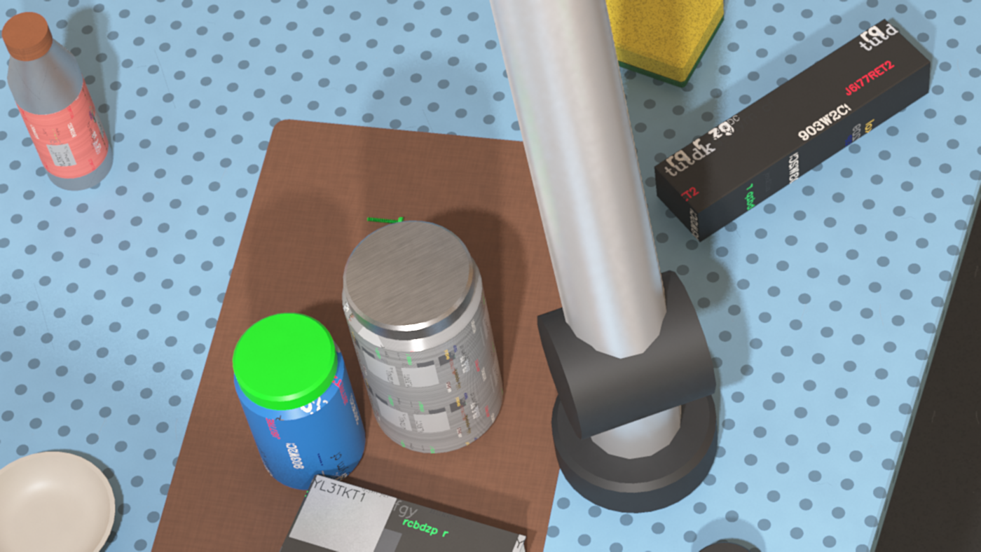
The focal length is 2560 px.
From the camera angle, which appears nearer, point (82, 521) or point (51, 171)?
point (82, 521)

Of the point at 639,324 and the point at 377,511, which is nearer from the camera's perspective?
the point at 639,324

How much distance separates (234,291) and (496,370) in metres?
0.21

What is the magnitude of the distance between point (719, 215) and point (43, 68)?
0.45 meters

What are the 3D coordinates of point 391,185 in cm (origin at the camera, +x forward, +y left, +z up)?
(171.6, 6.7, 6.0)

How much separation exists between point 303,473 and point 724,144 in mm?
350

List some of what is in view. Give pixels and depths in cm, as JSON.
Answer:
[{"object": "jar", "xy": [298, 400], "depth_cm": 150.5}]

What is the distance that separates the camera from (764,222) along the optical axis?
5.477ft

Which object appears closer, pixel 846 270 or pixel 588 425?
pixel 588 425

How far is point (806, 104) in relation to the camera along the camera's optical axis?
167.4 cm

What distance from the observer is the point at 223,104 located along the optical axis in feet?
5.81

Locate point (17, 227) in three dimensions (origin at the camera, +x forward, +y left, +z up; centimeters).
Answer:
(173.1, 32.0, 3.3)

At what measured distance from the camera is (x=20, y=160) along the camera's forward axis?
1762mm

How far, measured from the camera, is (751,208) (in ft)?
5.49

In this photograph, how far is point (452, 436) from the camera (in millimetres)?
1580

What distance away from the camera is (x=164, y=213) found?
1.73 meters

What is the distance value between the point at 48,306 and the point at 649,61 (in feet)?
1.43

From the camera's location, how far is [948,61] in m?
1.72
